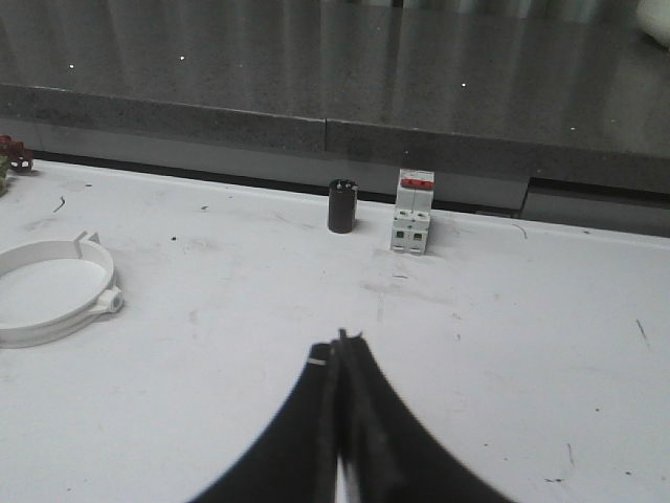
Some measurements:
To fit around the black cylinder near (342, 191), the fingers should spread 0.03 metres.
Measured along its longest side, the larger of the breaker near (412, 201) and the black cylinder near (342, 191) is the breaker.
